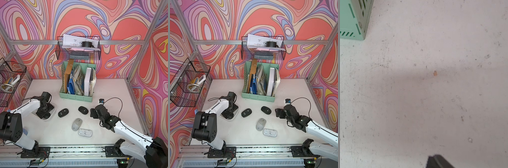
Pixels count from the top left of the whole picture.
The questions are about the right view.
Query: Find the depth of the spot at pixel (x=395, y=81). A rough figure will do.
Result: 23 cm
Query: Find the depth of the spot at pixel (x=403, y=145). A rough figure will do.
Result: 21 cm
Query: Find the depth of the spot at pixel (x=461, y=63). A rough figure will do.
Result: 24 cm
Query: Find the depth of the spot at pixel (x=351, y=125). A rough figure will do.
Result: 20 cm
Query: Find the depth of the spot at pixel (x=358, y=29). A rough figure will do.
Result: 21 cm
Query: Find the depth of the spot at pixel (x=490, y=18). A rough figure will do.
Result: 27 cm
